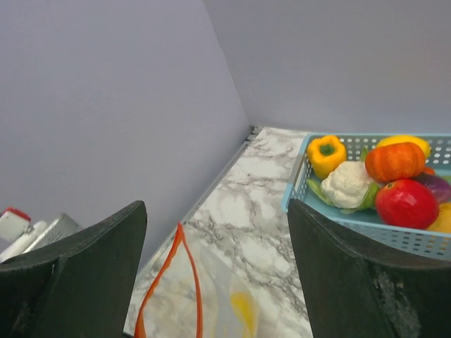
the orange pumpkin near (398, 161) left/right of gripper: Right
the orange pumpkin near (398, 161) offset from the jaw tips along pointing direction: 187 mm
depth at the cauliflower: 473 mm
